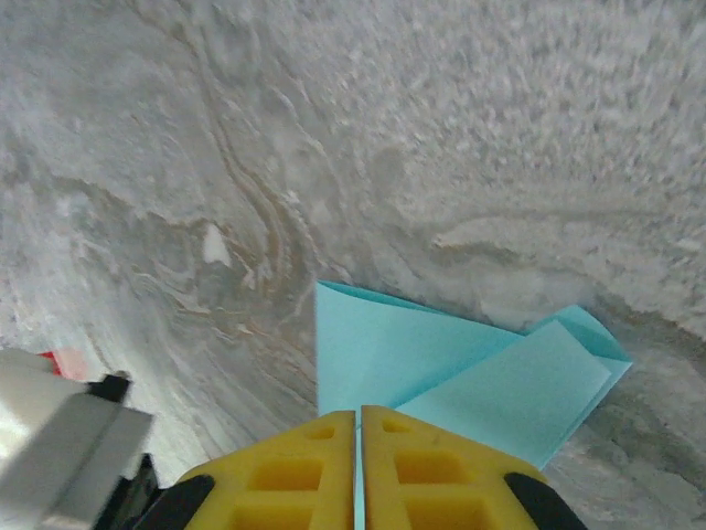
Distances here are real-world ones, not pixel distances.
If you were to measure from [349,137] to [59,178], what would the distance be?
0.310 meters

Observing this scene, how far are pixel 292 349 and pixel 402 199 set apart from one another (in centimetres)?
7.3

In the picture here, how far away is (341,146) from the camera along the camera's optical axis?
127mm

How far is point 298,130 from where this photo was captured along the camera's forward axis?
138 millimetres

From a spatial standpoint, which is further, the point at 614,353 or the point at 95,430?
the point at 95,430

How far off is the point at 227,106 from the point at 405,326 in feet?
0.360

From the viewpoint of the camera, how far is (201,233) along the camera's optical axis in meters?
0.191

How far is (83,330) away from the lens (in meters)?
0.348

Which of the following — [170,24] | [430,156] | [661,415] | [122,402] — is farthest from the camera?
[170,24]

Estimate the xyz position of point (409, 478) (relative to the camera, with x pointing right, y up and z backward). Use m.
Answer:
(0.009, -0.036, -0.072)

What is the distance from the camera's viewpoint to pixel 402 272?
11.8 centimetres

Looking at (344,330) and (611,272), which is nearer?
(611,272)

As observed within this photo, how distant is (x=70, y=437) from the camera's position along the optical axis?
0.104 m

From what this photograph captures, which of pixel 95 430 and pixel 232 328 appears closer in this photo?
pixel 95 430

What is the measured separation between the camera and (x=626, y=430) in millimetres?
86

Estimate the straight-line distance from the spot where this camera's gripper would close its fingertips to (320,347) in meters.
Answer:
0.052

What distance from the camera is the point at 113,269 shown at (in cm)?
27.8

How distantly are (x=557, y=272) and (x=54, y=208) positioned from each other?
39.7 centimetres

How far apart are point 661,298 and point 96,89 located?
0.294 metres

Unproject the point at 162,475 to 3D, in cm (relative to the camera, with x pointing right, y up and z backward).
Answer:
(-12.2, -13.3, -27.1)

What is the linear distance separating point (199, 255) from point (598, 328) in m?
0.163

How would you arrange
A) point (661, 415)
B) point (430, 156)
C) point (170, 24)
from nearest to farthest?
1. point (661, 415)
2. point (430, 156)
3. point (170, 24)

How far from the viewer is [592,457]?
91 millimetres

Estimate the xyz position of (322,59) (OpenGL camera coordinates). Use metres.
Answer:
(-0.009, 0.061, -0.127)

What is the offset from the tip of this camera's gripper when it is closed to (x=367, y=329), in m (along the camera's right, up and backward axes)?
(0.003, 0.017, -0.029)

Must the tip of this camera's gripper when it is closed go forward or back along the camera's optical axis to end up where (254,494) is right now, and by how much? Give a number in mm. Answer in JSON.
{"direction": "back", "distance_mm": 34}

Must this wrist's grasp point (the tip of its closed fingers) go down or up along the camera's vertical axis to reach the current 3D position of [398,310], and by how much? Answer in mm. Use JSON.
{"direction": "up", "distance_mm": 23}
